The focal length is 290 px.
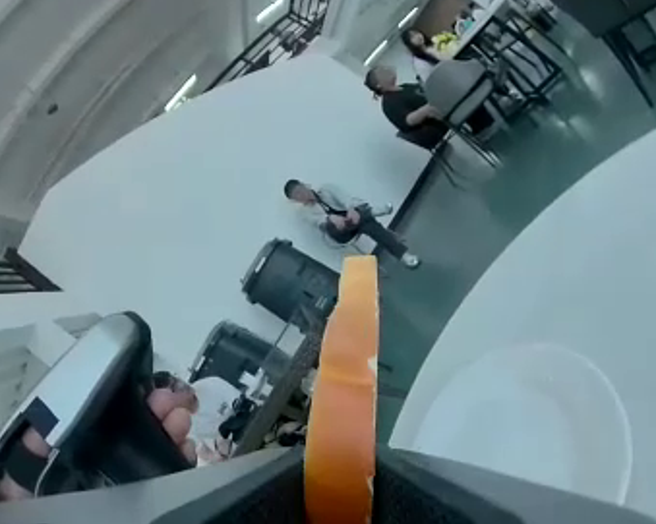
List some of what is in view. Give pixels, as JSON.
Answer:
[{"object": "white plate", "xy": [523, 420]}]

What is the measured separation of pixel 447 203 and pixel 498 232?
0.98 m

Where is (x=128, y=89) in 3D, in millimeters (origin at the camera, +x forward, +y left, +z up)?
(5473, 4368, 3925)

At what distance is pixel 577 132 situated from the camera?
1289 millimetres

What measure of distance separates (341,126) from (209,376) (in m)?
2.90

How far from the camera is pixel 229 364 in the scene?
207.5 centimetres

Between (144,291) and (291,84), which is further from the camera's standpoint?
(291,84)

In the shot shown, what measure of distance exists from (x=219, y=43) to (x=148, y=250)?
7.01m

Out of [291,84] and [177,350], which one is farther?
[291,84]

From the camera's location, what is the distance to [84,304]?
2539 millimetres

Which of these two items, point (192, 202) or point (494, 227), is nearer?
point (494, 227)

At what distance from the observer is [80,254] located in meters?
2.56

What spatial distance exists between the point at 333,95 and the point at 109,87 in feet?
16.25

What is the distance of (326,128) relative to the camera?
322.8 cm

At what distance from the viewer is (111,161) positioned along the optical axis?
8.854 ft

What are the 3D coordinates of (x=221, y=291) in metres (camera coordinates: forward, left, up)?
(2.712, 1.017, -0.262)

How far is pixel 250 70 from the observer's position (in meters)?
5.00

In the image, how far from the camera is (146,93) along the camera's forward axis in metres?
6.06
